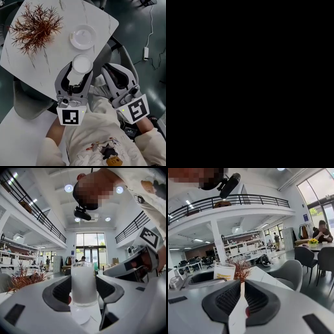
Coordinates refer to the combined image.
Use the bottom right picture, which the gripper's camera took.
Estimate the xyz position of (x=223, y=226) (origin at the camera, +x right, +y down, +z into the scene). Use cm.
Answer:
(-180.3, -166.7, 362.7)

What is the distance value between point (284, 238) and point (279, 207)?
2680 millimetres

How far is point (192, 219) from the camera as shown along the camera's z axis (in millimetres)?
1694

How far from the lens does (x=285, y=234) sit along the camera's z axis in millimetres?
4772

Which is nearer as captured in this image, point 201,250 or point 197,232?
point 197,232

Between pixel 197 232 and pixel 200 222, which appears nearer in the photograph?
pixel 200 222

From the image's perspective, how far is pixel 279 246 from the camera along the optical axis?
231.90 inches

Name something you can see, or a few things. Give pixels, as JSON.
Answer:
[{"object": "cup", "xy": [224, 270]}]

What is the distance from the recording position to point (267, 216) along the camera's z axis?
3963mm

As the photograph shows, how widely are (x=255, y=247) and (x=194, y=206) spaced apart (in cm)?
375.0

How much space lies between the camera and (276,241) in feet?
19.30

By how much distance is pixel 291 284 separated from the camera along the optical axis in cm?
61.0

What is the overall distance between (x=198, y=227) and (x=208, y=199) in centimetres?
158.7

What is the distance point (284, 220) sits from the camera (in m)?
4.81

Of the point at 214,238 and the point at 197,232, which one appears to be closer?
the point at 214,238

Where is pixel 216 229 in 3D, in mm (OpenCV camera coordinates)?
(-1383, -869, 2158)

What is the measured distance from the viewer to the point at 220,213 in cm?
212.7

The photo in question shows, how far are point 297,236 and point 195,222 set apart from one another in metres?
6.37
